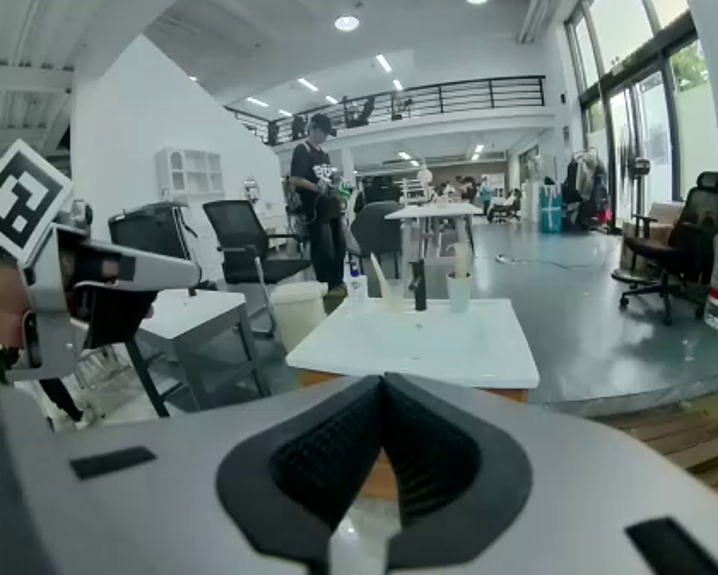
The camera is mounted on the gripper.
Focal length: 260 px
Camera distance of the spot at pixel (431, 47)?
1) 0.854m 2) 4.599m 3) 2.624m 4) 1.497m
2) 4.599m
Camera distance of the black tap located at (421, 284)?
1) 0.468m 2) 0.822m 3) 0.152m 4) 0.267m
2) 0.822m
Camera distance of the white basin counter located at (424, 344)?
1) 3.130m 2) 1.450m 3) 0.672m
3) 0.672m
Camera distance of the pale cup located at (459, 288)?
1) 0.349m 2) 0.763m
2) 0.763m
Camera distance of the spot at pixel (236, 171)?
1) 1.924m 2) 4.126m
2) 4.126m
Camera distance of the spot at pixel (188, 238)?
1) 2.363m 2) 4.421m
1) 2.363m
